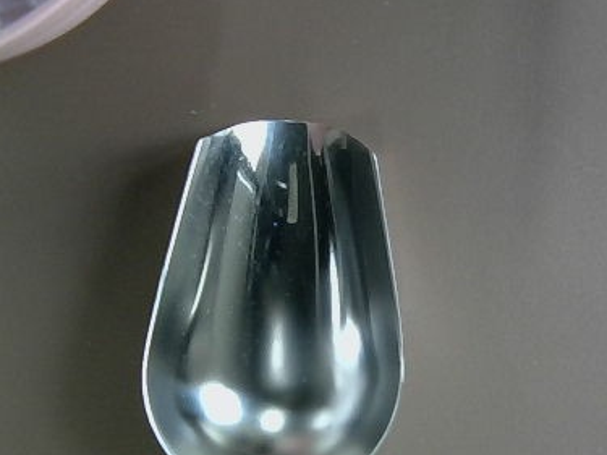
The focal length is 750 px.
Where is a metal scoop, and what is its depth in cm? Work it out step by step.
Pixel: (272, 376)
Edges: (143, 369), (387, 428)
Size in the image = sqrt((387 - 143)**2 + (428 - 369)**2) = 251 px
True size ~ 9.4 cm
Depth = focal length * true size / size in the image = 750 * 9.4 / 251 = 28.1 cm
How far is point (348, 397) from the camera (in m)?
0.293
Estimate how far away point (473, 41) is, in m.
0.303
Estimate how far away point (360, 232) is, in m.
0.290
